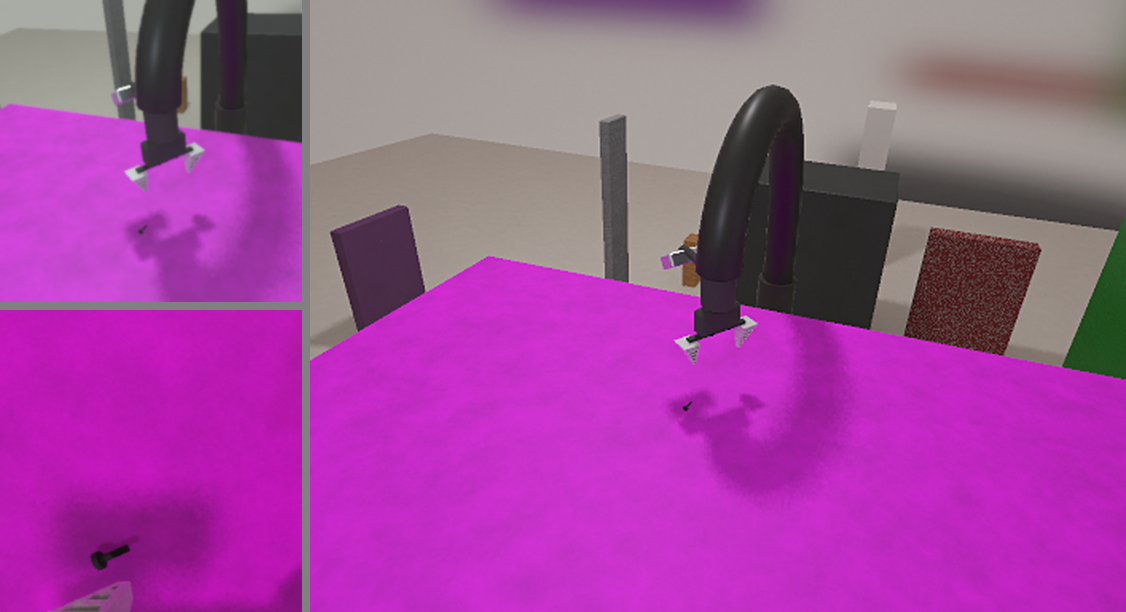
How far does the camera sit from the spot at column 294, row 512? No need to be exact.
21 centimeters

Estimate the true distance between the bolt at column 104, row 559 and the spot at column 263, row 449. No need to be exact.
10 centimeters

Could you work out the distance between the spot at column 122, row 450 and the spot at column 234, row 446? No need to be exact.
5 centimeters

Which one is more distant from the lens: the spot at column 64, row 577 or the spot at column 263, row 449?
the spot at column 64, row 577

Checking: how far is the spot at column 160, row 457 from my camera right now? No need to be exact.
21 centimeters

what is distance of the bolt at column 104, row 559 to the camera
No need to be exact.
23 centimeters

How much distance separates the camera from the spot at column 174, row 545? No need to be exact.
22 centimeters

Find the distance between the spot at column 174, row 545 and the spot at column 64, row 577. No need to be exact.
6 centimeters

